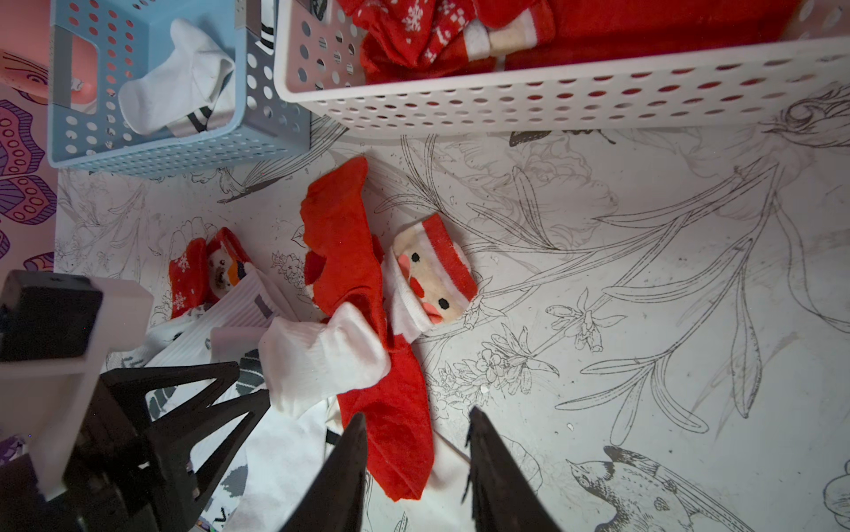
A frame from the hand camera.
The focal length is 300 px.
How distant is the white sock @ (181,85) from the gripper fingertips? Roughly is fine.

44 cm

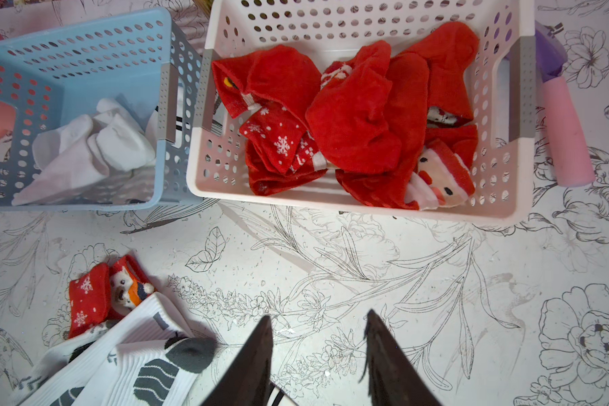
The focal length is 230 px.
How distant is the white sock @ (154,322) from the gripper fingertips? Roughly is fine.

30 cm

